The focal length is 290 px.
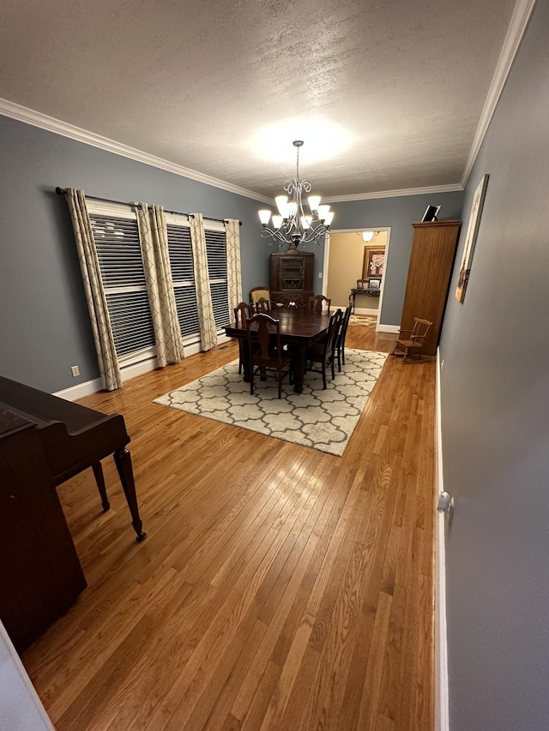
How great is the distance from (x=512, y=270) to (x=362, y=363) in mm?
3334

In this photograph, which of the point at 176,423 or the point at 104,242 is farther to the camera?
the point at 104,242

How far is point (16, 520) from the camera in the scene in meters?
1.04

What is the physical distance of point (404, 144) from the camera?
3.16m

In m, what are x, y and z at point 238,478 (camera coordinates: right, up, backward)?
(-0.26, -0.82, -2.10)

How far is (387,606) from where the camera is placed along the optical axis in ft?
4.35

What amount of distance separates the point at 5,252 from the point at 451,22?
3616 millimetres

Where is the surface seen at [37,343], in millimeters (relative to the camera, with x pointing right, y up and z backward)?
(-2366, 222, -2889)

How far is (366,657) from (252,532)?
750mm

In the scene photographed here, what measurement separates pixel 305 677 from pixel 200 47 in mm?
3222

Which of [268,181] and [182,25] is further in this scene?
[268,181]

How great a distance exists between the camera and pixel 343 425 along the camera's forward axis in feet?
9.02

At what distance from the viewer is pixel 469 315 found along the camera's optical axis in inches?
76.1

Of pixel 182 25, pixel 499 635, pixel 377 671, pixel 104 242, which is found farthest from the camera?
pixel 104 242

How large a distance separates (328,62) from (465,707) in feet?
10.1

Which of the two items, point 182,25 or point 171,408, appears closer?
point 182,25

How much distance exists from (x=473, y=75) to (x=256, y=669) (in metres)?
3.59

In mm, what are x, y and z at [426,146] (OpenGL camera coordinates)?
(1685, 2431, -3205)

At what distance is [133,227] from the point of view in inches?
142

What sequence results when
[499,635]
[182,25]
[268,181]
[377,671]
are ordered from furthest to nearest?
[268,181] > [182,25] > [377,671] > [499,635]

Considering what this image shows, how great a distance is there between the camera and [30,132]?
2.57 metres

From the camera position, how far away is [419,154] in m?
3.46

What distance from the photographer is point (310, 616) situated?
1286 millimetres
